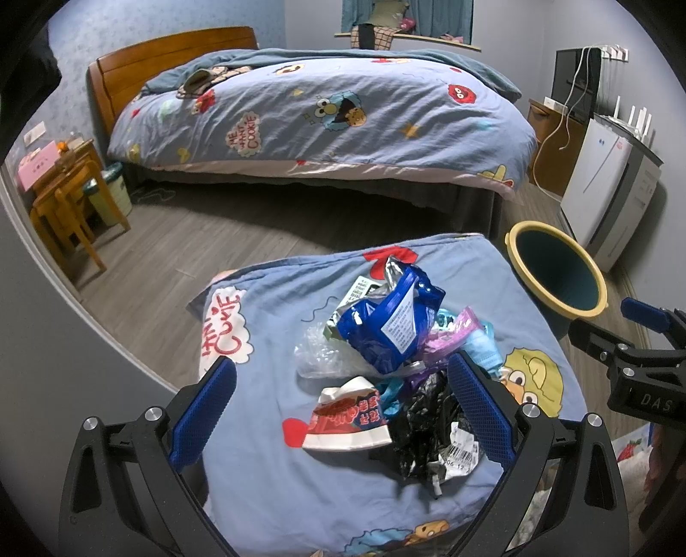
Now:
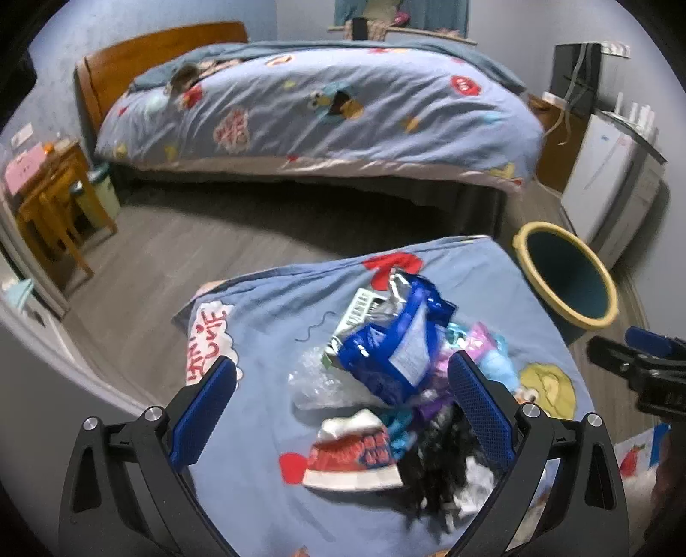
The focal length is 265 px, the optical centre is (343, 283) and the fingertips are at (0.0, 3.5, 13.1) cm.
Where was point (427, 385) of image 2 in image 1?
[417, 358]
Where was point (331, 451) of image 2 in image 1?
[329, 415]
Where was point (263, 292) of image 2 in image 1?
[273, 279]
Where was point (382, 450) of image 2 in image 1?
[374, 411]
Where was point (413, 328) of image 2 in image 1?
[403, 305]
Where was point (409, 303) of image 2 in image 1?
[401, 285]
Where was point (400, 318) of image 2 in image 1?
[391, 296]
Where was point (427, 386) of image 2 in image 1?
[417, 359]
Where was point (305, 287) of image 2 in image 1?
[311, 275]
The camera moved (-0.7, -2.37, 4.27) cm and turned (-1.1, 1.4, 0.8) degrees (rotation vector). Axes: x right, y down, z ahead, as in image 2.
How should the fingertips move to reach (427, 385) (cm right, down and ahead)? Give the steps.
Same point in image 1: (417, 358)
Lens distortion: too large to triangulate
Depth by eye ≈ 23.3 cm
Right of the camera ≈ 8.2 cm
Down from the camera ≈ 9.9 cm
From the fingertips = (right, down, depth) - fingertips = (8.2, 9.9, 23.3) - (0.0, 3.5, 13.1) = (8.2, 6.4, 10.2) cm
Between the fingers? no
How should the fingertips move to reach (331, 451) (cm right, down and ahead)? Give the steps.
Same point in image 1: (329, 415)
Lens distortion: too large to triangulate
Depth by eye ≈ 21.5 cm
Right of the camera ≈ -1.2 cm
Down from the camera ≈ 16.0 cm
From the fingertips = (right, down, depth) - fingertips = (-1.2, 16.0, 21.5) - (0.0, 3.5, 13.1) = (-1.2, 12.5, 8.4) cm
Between the fingers? no
